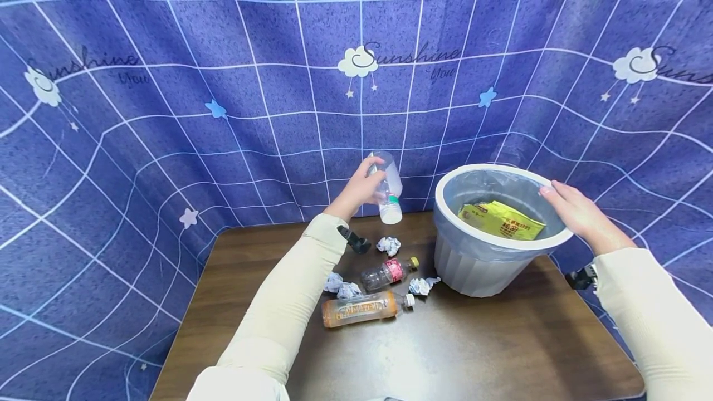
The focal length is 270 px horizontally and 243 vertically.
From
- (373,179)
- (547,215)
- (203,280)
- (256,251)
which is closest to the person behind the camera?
(373,179)

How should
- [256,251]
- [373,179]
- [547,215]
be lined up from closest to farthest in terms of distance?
[373,179], [547,215], [256,251]

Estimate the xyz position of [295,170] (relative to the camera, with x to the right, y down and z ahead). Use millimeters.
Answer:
(-179, -87, 702)

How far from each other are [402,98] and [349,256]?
18.44 inches

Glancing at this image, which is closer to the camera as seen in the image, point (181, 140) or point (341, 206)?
point (341, 206)

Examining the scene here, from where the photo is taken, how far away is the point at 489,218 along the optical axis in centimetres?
64.5

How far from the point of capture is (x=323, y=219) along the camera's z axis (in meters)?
0.447

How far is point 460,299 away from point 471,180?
33.9 cm

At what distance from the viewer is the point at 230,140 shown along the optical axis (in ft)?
2.138

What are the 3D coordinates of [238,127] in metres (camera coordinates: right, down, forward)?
(-0.289, -0.186, 0.613)

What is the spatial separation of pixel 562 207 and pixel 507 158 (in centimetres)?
37.4

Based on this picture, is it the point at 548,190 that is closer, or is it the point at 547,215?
the point at 548,190

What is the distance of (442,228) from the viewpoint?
553 mm

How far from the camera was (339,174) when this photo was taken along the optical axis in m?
0.742

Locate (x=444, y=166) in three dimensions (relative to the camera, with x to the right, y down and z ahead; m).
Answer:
(0.231, -0.108, 0.755)

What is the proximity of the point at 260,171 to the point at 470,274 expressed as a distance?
602 millimetres

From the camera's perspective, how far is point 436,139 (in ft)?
2.217

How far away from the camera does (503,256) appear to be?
19.13 inches

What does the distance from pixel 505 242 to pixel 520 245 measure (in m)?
0.024

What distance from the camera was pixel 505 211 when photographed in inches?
23.93

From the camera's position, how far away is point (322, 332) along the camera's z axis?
62.6cm

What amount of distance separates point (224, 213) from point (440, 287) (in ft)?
2.320

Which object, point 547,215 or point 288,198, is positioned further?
point 288,198
